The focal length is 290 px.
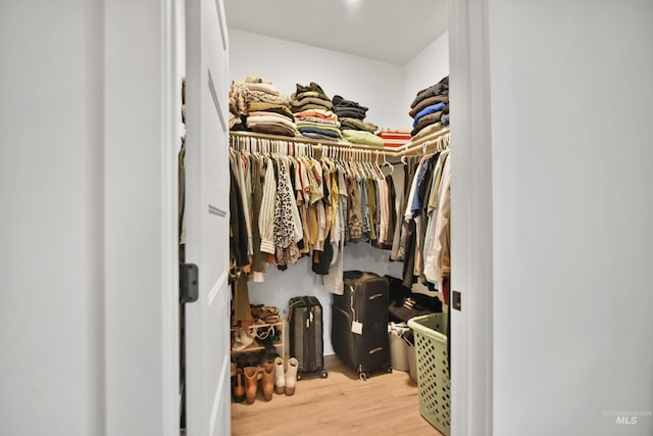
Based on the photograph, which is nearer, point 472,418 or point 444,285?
point 472,418

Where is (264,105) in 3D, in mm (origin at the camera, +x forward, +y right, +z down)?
(2164, -467, -850)

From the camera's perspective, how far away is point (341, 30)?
7.80ft

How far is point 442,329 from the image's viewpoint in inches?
81.8

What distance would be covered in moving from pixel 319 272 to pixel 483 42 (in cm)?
182

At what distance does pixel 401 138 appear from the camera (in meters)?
2.69

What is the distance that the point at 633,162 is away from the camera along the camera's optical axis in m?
0.94

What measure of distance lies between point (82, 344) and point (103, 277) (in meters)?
0.11

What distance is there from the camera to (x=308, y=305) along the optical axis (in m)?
2.34

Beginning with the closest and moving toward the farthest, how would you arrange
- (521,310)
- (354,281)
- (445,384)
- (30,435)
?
(30,435) < (521,310) < (445,384) < (354,281)

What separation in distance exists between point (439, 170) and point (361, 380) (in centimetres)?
169

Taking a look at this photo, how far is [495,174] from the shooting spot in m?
0.79

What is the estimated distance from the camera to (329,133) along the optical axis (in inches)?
93.7

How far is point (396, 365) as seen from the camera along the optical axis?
2.39m

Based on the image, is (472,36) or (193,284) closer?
(193,284)

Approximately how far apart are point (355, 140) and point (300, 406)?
206 cm

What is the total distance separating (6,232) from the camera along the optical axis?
44 cm

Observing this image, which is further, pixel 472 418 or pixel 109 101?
pixel 472 418

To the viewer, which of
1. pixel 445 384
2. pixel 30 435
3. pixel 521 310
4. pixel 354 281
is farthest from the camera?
pixel 354 281

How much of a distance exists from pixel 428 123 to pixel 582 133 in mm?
1242

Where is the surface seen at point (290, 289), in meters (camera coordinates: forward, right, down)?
(2.55, -0.32, 0.64)

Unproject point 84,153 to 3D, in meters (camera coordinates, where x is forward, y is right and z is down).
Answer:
(0.47, -0.40, -0.10)

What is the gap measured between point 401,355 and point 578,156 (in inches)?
78.9
